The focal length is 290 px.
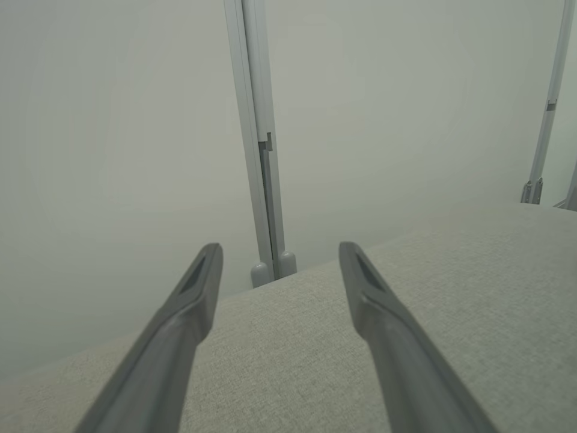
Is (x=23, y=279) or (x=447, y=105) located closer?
(x=23, y=279)

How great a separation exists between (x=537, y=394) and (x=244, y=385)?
0.609 feet

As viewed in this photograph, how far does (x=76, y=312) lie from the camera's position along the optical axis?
478 millimetres

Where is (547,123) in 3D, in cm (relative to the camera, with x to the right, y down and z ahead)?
(84.1, -30.4, 94.0)

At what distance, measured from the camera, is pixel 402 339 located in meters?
0.07

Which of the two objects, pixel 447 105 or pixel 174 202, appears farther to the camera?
pixel 447 105

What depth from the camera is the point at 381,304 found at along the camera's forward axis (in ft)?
0.25

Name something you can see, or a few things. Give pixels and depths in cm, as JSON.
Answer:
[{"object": "grey upright post", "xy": [264, 181], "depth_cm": 59.5}]

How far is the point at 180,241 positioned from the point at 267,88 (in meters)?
0.32

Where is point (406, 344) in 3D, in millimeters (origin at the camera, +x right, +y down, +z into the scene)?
(27, 29, 65)

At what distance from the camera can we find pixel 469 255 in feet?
1.13

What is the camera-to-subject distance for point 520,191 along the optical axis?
1.03 metres

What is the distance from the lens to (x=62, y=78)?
0.39 meters

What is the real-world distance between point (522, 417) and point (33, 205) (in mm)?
581

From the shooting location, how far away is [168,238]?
520mm

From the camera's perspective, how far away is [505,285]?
0.28 metres

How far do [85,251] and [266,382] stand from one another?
41.1 centimetres
